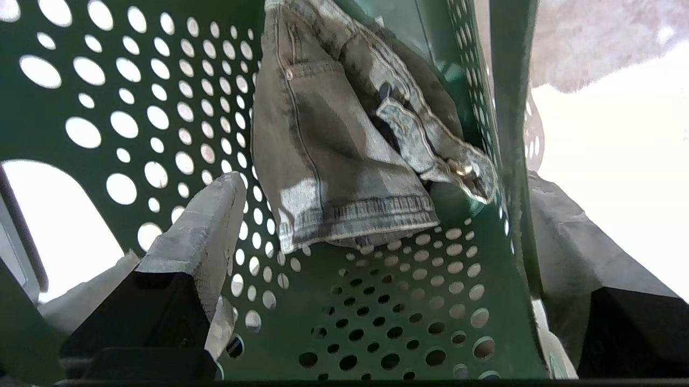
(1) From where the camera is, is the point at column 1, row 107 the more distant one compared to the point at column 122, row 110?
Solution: nope
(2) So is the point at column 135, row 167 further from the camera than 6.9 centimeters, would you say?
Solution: yep
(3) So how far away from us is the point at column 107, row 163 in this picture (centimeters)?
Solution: 14.9 centimeters
